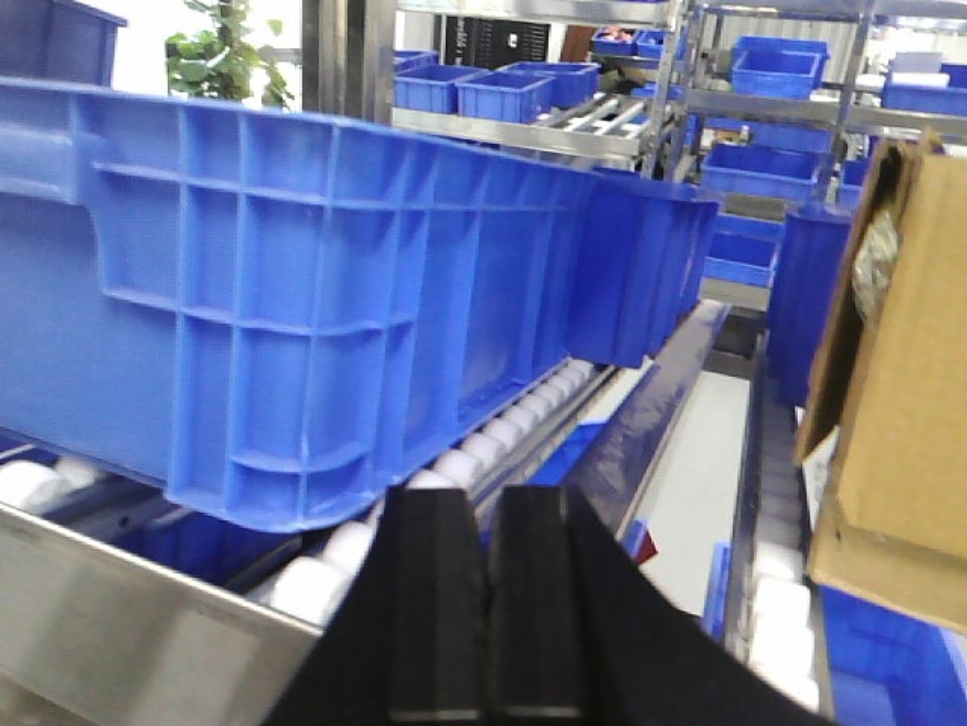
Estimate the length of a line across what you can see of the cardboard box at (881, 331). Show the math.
Physical span ~ 20.2 cm
Endpoints: (881, 145), (881, 604)
Apparent span = 604 - 145 = 459 px
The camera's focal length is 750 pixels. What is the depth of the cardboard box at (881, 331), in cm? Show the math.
Distance from the camera = focal length * physical span / apparent span = 750 * 20.2 / 459 = 33.0 cm
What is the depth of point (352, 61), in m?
0.968
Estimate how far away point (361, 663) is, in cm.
7.4
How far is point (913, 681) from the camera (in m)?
0.973
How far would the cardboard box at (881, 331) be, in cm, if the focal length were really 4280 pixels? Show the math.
Distance from the camera = focal length * physical span / apparent span = 4280 * 20.2 / 459 = 188.4 cm
